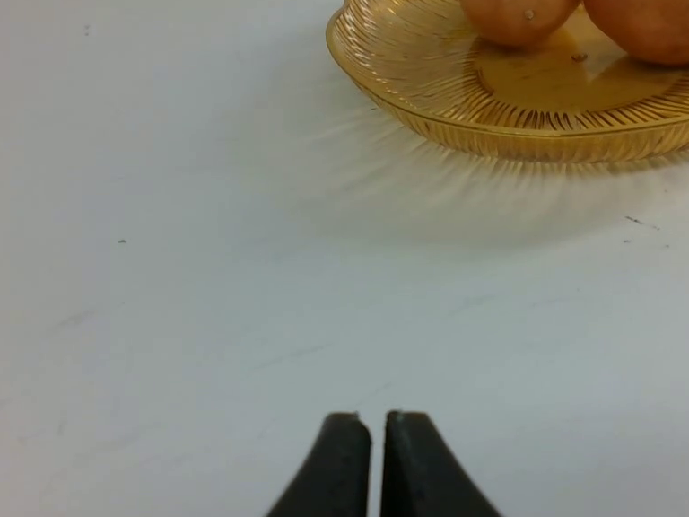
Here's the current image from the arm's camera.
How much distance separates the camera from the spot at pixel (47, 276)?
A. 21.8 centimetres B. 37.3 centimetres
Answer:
B
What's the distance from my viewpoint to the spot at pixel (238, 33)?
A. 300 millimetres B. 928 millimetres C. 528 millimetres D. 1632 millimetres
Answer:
C
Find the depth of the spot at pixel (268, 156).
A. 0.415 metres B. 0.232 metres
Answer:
A
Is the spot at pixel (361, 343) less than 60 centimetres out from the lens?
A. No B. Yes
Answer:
B
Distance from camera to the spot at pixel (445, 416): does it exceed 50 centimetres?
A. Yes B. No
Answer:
B
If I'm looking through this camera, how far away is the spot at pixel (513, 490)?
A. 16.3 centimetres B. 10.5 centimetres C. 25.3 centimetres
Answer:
C
